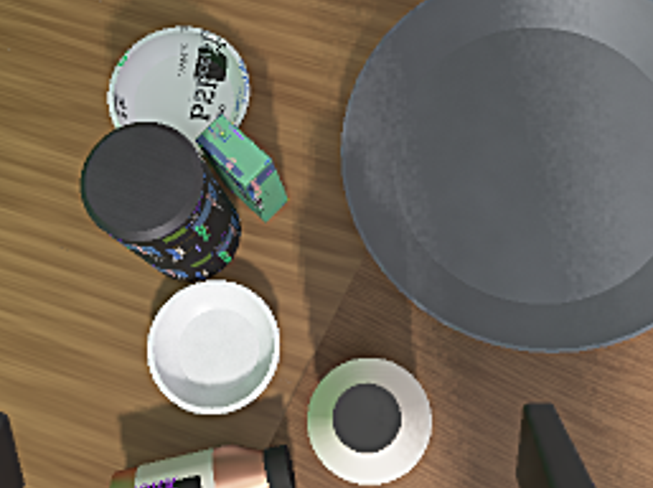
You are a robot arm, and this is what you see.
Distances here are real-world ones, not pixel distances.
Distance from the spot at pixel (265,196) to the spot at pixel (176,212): 9 cm
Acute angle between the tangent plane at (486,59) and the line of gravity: 90°
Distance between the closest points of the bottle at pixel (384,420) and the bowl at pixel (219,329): 4 cm
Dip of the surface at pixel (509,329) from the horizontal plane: 35°
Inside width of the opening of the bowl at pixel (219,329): 8 cm
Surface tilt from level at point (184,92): 0°
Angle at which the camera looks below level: 76°
